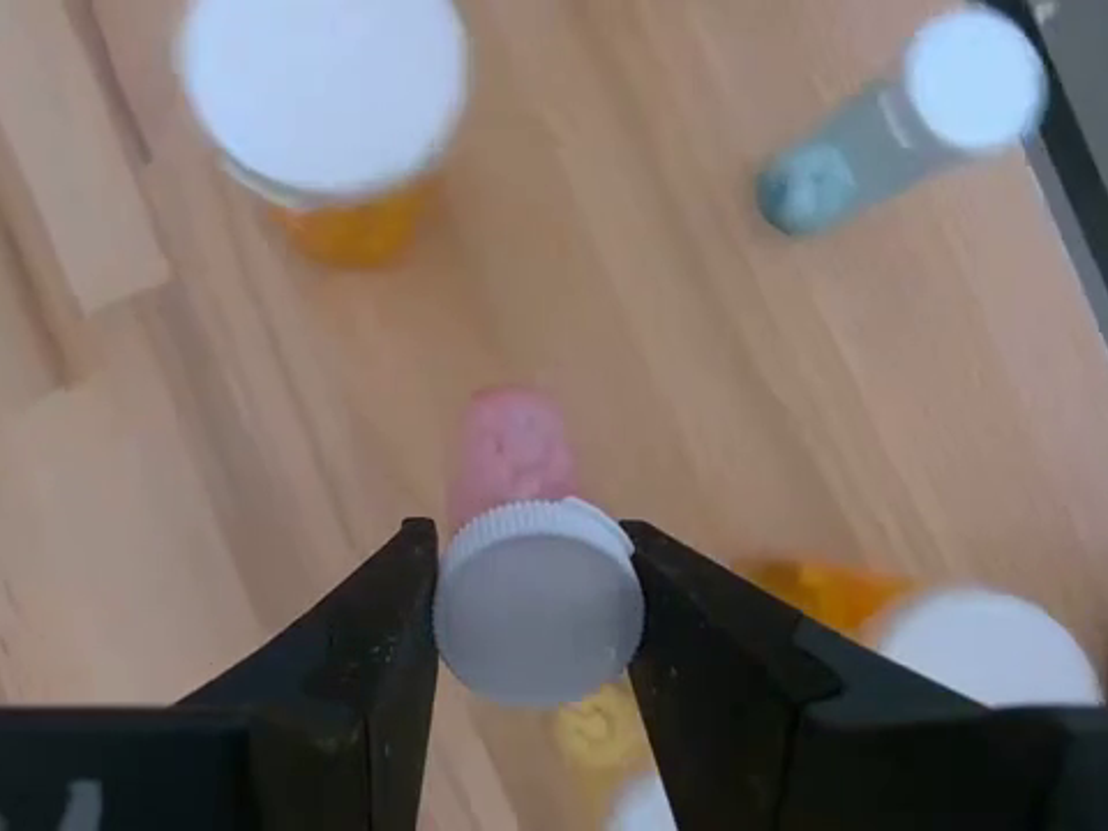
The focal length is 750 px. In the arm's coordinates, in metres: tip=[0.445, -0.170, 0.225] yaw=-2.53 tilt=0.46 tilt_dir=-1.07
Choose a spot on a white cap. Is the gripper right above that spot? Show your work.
White cap: pixel (538, 605)
Going straight down, the gripper lands at: (539, 545)
Gap right in the picture ≈ -0.003 m
Gap up in the picture ≈ -0.005 m
Picture right, in the arm's axes = (cos(yaw), sin(yaw)) = (cos(-2.53), sin(-2.53)) = (-0.819, -0.574)
Picture up, in the arm's axes = (-sin(yaw), cos(yaw)) = (0.574, -0.819)
Move = gap right × picture right + gap up × picture up = -0.003 × (-0.819, -0.574) + (-0.005) × (0.574, -0.819) = (0.000, 0.006) m
New position = tip + move = (0.445, -0.170) + (0.000, 0.006) = (0.445, -0.164) m
Distance to move = √(0.000² + 0.006²) = 0.006 m
Lined up (within 0.02 m)? 0.006 < 0.02, so yes
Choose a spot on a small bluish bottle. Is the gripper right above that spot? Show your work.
Small bluish bottle: pixel (887, 139)
Going straight down, the gripper lands at: (539, 545)
Gap right in the picture ≈ 0.071 m
Gap up in the picture ≈ 0.076 m
Picture right, in the arm's axes = (cos(yaw), sin(yaw)) = (cos(-2.53), sin(-2.53)) = (-0.819, -0.574)
Picture up, in the arm's axes = (-sin(yaw), cos(yaw)) = (0.574, -0.819)
Move = gap right × picture right + gap up × picture up = 0.071 × (-0.819, -0.574) + 0.076 × (0.574, -0.819) = (-0.015, -0.103) m
New position = tip + move = (0.445, -0.170) + (-0.015, -0.103) = (0.430, -0.273) m
Distance to move = √((-0.015)² + (-0.103)²) = 0.104 m
Lined up (within 0.02 m)? 0.104 ≥ 0.02, so no
